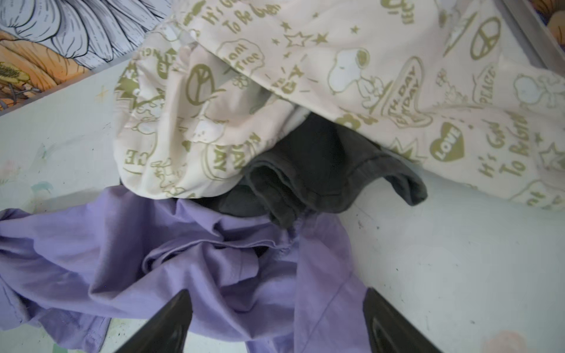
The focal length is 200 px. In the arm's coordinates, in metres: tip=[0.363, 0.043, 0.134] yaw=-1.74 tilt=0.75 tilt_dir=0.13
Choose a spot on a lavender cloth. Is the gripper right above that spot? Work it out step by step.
Lavender cloth: at (126, 262)
Spot straight below the gripper: (294, 278)
Gap right in the picture ≈ -0.148 m
Gap up in the picture ≈ 0.007 m
Picture right, in the arm's axes = (cos(yaw), sin(yaw)) = (cos(-1.74), sin(-1.74)) = (-0.168, -0.986)
Picture up, in the arm's axes = (-sin(yaw), cos(yaw)) = (0.986, -0.168)
Move = gap right × picture right + gap up × picture up = -0.148 × (-0.168, -0.986) + 0.007 × (0.986, -0.168) = (0.032, 0.145) m
New position = tip + move = (0.363, 0.043) + (0.032, 0.145) = (0.395, 0.188) m
Distance to move = √(0.032² + 0.145²) = 0.148 m
Lined up (within 0.02 m)? 0.148 ≥ 0.02, so no
